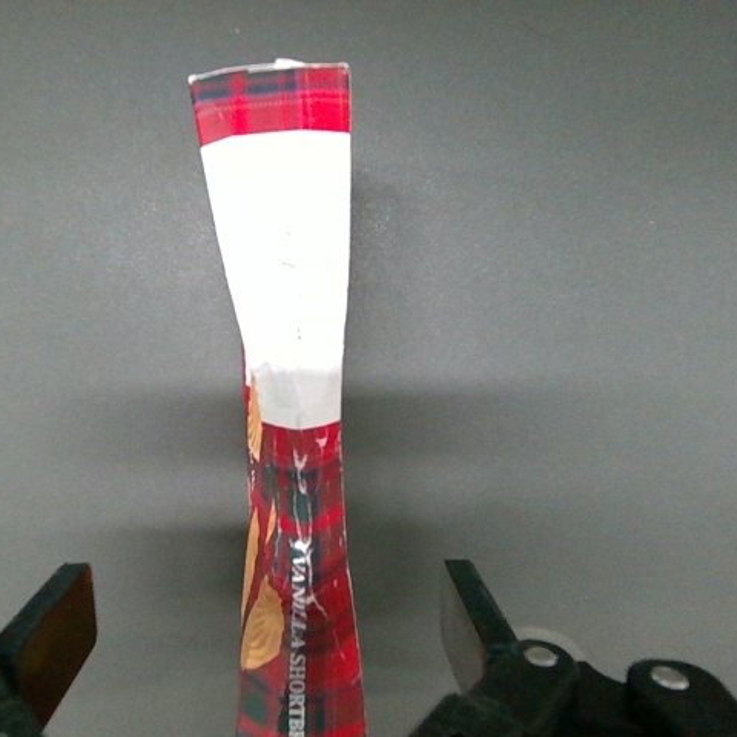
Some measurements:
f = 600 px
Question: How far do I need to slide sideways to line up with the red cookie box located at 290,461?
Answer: 0.008 m to the right

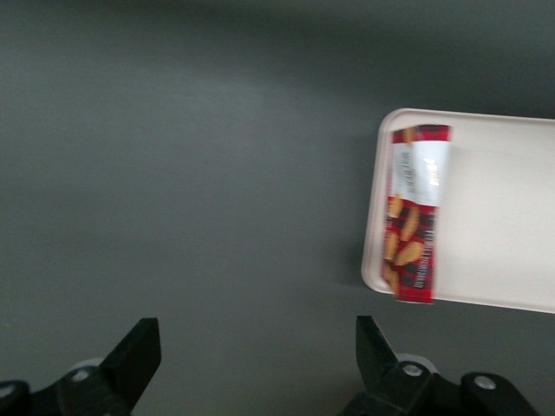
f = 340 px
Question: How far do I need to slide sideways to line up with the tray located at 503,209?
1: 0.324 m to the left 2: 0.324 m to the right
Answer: 2

